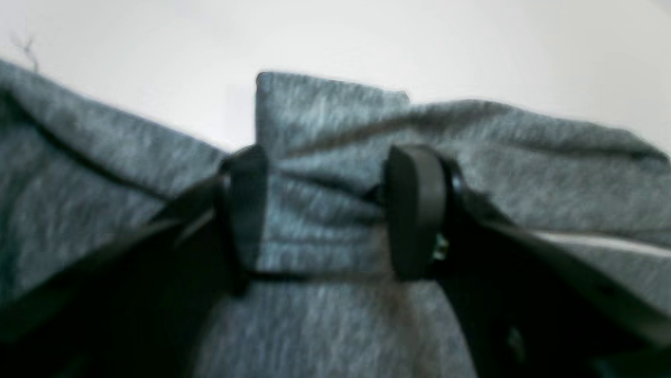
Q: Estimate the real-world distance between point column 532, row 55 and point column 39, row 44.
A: It comes to 265 millimeters.
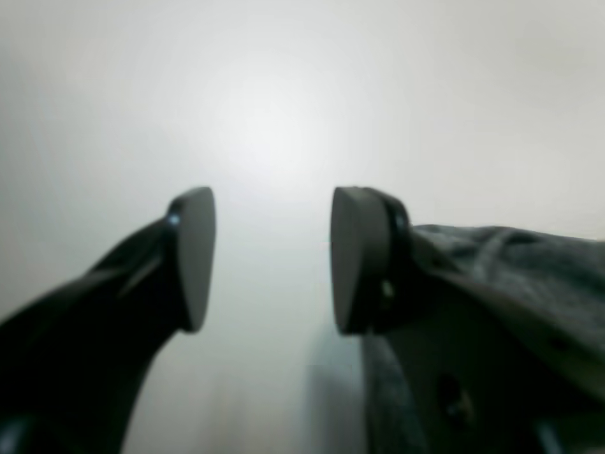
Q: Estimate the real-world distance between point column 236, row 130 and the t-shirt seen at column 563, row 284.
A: It comes to 209 millimeters.
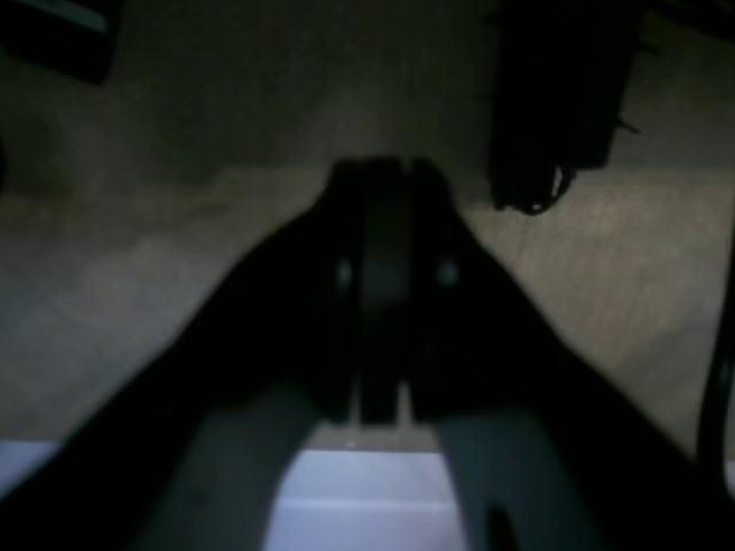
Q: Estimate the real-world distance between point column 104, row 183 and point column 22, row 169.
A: It comes to 75 millimeters.
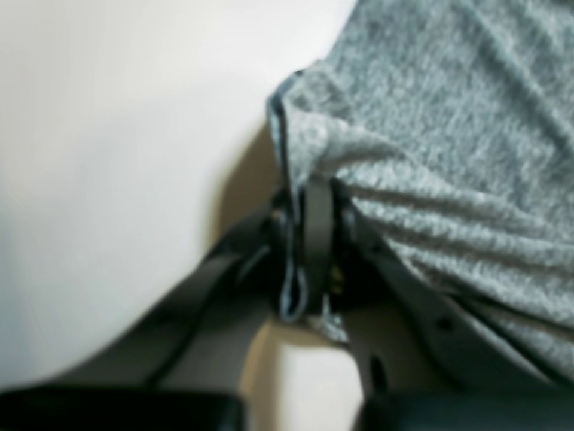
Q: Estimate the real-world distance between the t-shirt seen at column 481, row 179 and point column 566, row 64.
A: It comes to 70 millimeters.
